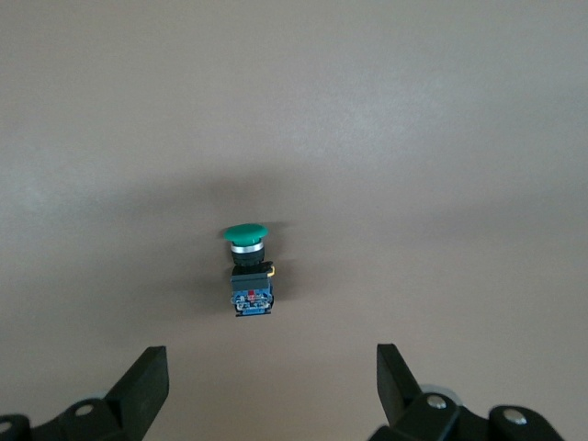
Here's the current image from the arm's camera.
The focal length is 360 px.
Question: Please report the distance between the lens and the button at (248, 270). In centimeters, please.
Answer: 31.6 centimeters.

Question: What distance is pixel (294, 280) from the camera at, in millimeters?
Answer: 341 millimeters.

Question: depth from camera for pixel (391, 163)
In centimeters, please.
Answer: 32.1 centimeters.

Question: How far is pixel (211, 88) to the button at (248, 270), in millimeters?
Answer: 162 millimeters.

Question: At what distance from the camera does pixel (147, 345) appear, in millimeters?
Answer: 352 millimeters.

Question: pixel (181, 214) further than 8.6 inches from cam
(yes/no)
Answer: Yes.

